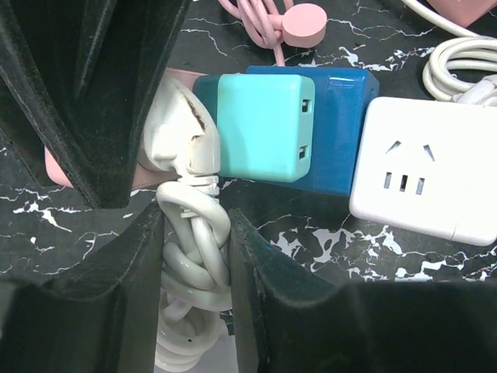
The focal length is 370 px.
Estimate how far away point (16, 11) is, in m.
0.075
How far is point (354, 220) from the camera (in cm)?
30.4
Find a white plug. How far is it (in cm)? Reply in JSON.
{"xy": [440, 149], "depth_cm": 14.9}
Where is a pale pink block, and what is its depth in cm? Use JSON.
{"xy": [146, 177], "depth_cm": 13.0}
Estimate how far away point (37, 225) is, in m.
0.347
